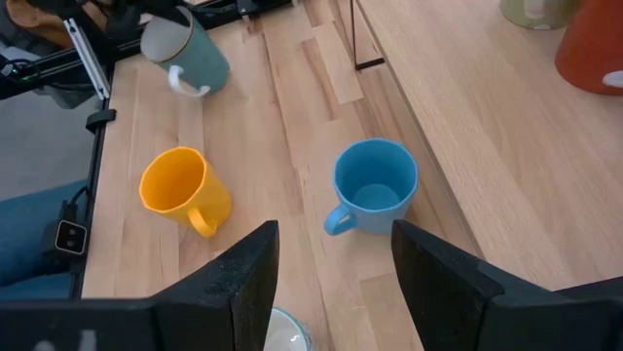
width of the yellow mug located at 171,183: 82 millimeters
